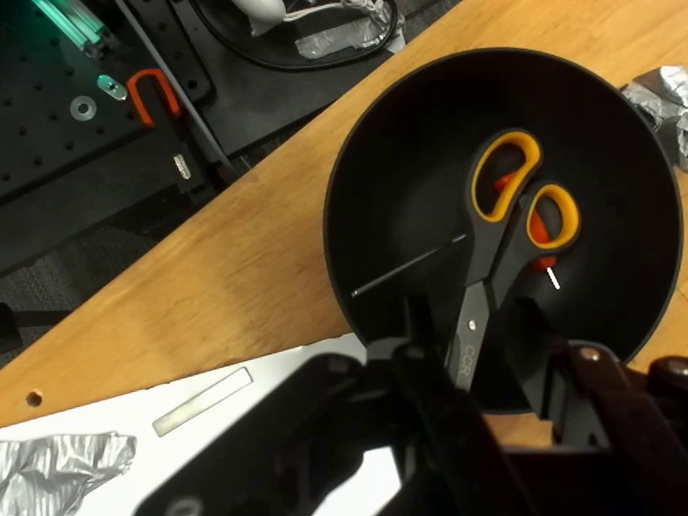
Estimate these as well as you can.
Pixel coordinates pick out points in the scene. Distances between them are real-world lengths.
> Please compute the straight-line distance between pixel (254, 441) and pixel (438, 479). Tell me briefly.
3.3 cm or so.
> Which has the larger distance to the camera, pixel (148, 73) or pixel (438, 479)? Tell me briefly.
I think pixel (148, 73).
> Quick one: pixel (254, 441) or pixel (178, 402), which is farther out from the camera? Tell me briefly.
That would be pixel (178, 402).
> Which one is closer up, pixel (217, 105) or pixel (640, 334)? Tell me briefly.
Should be pixel (640, 334).
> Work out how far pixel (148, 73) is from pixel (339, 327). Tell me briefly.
It comes to 24.1 cm.
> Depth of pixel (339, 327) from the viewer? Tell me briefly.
Estimated at 30.8 cm.
